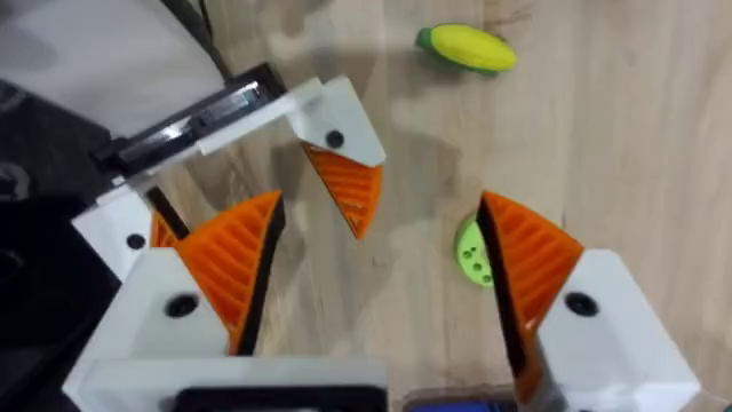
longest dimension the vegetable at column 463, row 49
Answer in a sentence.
The actual length of the vegetable at column 463, row 49 is close to 8.8 cm.
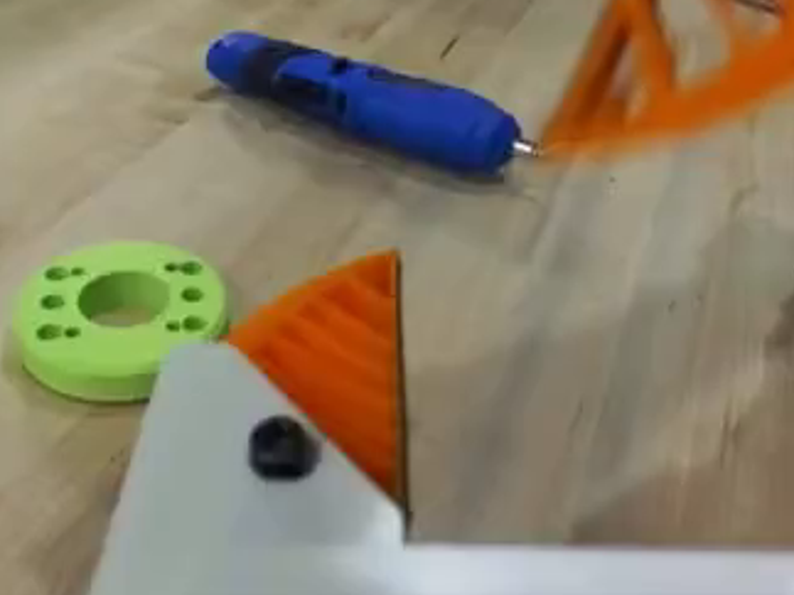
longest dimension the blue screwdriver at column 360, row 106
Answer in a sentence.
The actual length of the blue screwdriver at column 360, row 106 is close to 21.6 cm.
